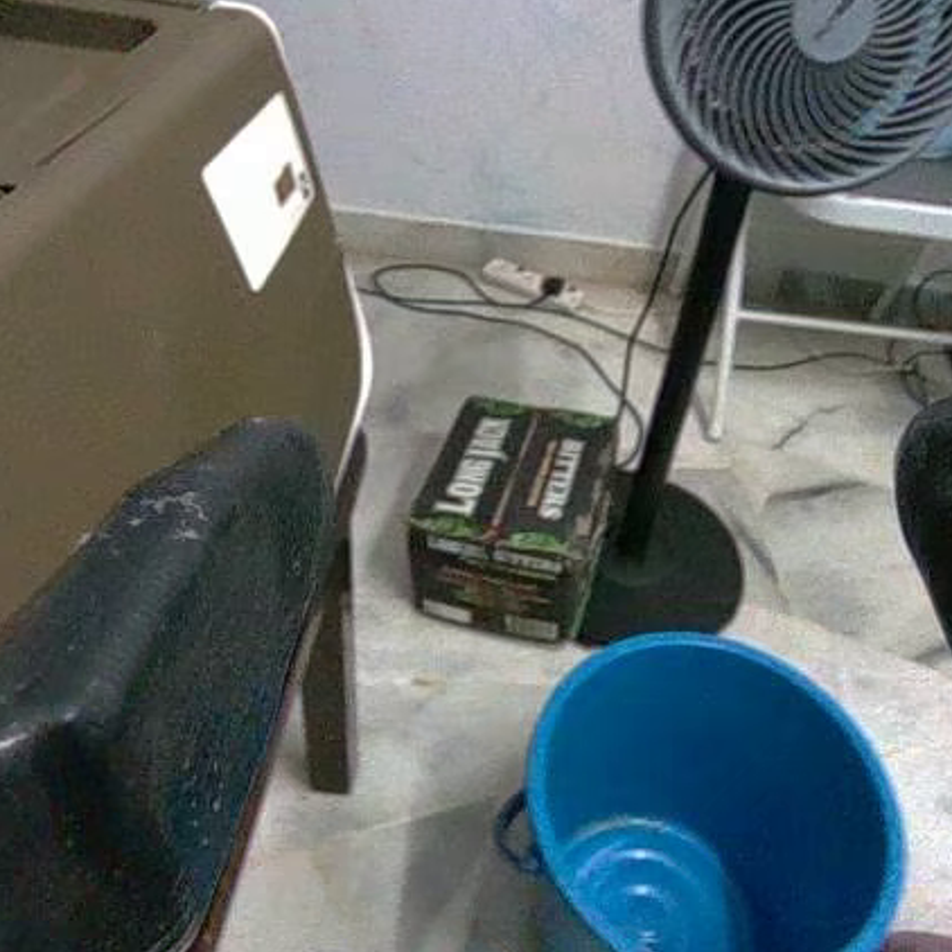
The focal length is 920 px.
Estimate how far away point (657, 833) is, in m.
0.861
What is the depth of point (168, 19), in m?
0.369
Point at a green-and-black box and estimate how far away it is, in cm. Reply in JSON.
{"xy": [506, 517], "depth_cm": 95.3}
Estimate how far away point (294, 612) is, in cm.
9.6
